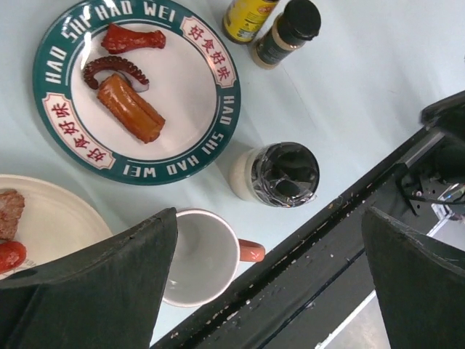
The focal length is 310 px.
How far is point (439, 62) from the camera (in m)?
0.520
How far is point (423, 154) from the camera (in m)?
0.499
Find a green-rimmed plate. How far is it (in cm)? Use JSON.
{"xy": [192, 94], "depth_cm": 35.7}
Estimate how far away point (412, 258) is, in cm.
9.6
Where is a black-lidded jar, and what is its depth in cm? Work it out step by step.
Position in the image: (296, 25)
Opposite edges: (273, 24), (300, 46)
Size in the image = sqrt((300 - 273)^2 + (46 - 24)^2) = 35 px
Actual size ≈ 3.5 cm
Distance = focal length * actual size / size in the image = 310 * 3.5 / 35 = 31.0 cm
